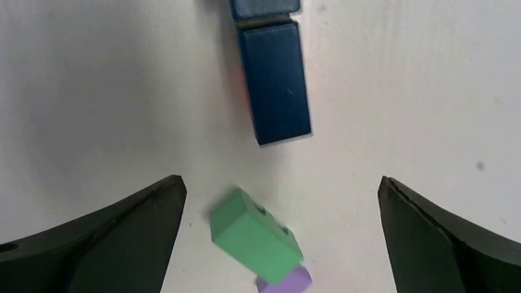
In the photo, do the fingertips sit to the right or to the left of the green block at (x=247, y=233)?
right
What displacement of the green block at (x=247, y=233), in camera-frame left/right, up/down and forward/back, would make it coincide with the small purple cube at (x=292, y=286)?
right: 2.7 cm, down: 5.1 cm, forward: 4.7 cm
